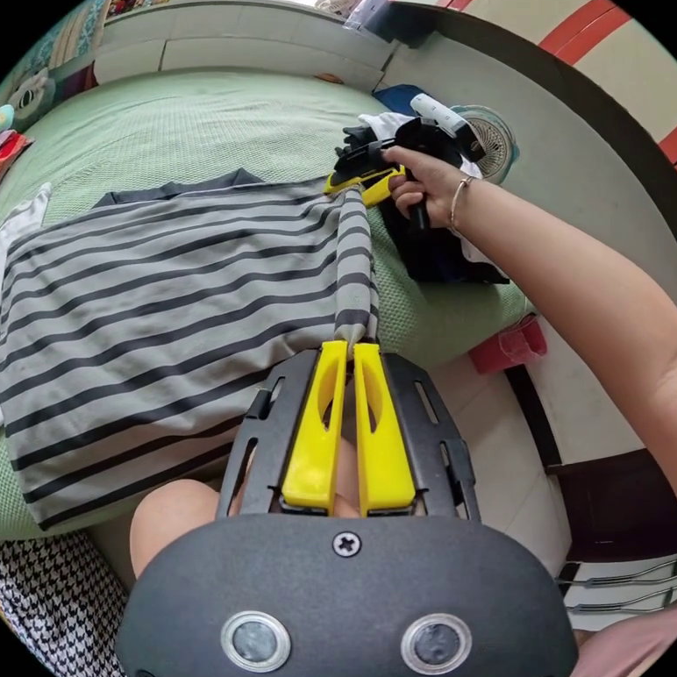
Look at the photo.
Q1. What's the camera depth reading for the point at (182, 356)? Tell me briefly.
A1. Looking through the camera, the point at (182, 356) is about 9.4 inches away.

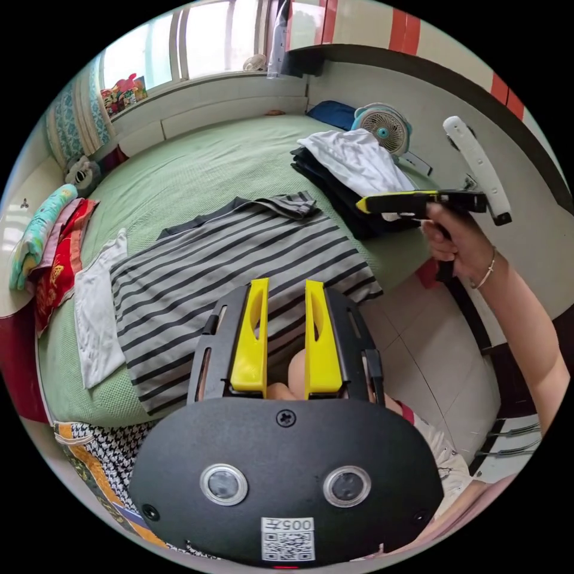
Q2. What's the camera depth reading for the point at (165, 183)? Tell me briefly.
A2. Looking through the camera, the point at (165, 183) is about 19.9 inches away.

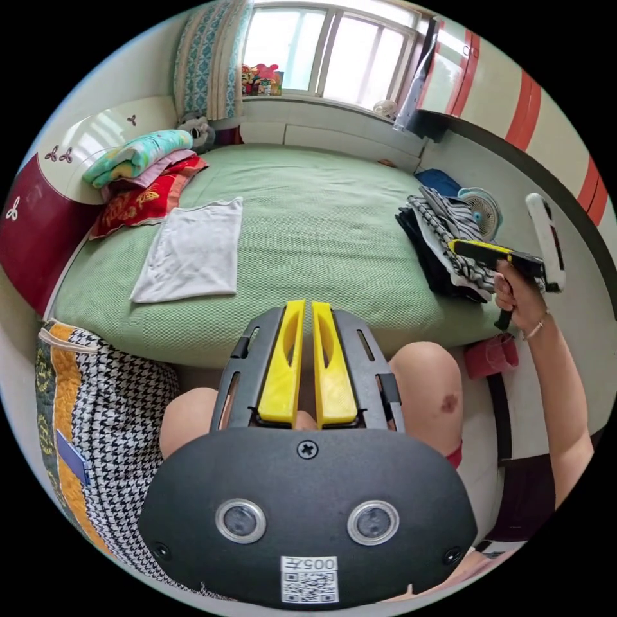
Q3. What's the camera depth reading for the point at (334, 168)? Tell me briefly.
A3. Looking through the camera, the point at (334, 168) is about 38.6 inches away.

